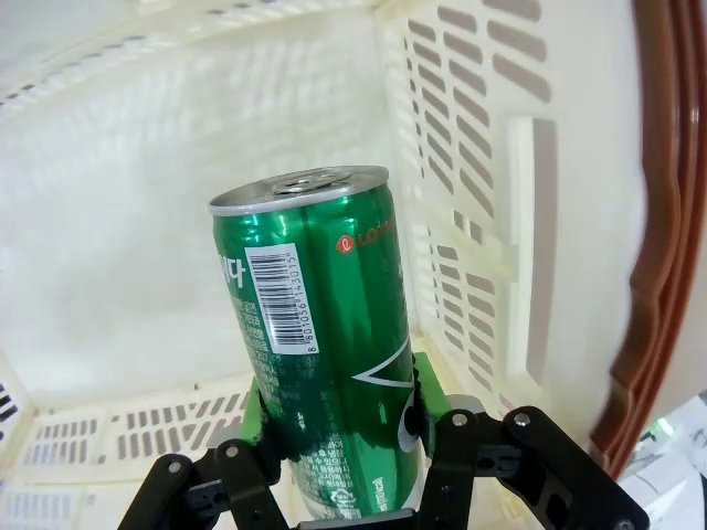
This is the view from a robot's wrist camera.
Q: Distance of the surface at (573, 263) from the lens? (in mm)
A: 100
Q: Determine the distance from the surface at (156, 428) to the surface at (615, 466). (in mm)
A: 282
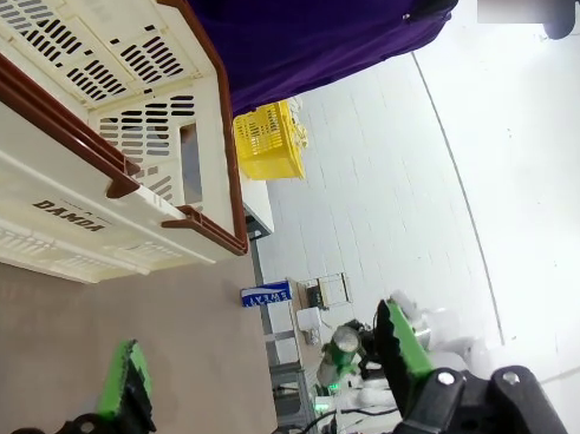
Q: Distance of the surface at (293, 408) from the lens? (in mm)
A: 2581
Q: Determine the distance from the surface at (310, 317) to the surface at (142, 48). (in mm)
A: 2399
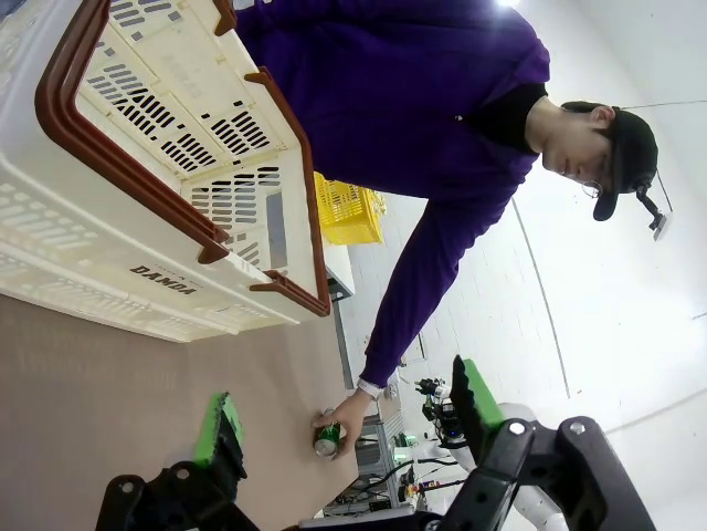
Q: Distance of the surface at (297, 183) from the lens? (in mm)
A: 500
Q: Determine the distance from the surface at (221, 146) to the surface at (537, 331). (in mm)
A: 3807
